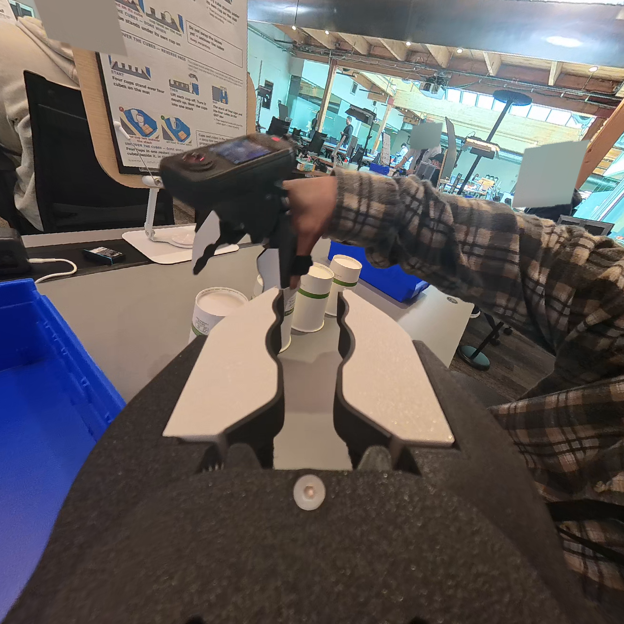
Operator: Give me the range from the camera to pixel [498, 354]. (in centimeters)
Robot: 211.0 cm
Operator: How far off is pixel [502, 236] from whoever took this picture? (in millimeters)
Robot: 278 mm
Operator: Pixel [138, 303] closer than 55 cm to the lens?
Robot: Yep
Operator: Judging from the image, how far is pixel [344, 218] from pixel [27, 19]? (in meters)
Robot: 1.232 m
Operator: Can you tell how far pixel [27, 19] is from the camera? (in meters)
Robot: 0.754 m
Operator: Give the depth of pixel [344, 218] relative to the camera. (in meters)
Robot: 0.273 m
